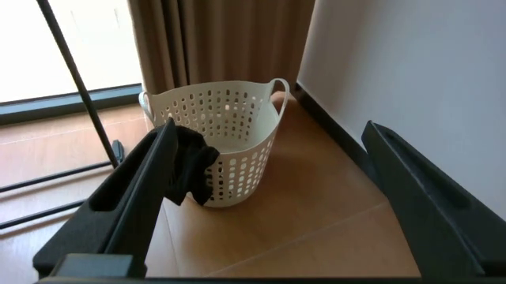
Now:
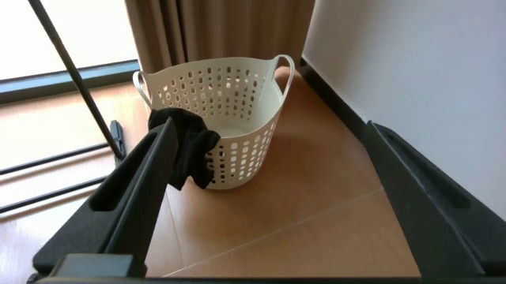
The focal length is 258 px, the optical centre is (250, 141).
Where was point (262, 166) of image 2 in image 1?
[260, 184]
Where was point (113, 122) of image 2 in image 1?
[115, 142]
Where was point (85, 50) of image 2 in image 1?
[92, 74]
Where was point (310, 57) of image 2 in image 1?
[304, 82]
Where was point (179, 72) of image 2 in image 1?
[181, 94]
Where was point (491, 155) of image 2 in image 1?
[477, 171]
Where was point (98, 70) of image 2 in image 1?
[103, 93]
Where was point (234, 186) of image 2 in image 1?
[232, 204]
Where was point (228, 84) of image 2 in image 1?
[227, 106]
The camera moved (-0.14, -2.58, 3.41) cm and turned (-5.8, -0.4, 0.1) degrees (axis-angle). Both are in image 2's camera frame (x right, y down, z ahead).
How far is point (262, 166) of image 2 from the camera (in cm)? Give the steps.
Match in image 1: (260, 184)
Lens distortion: small
Corrected for the turn = (260, 184) rotated by (5.8, 0.4, -0.1) degrees = (262, 158)
Shift in y = 158 - 166 = -8 px, too small to triangulate
Estimated depth ≈ 98.4 cm
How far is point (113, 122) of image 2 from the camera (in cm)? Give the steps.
Match in image 1: (115, 142)
Lens distortion: small
Corrected for the turn = (115, 142) rotated by (5.8, 0.4, -0.1) degrees = (117, 116)
Shift in y = 116 - 122 = -6 px, too small to triangulate
Estimated depth ≈ 103.9 cm
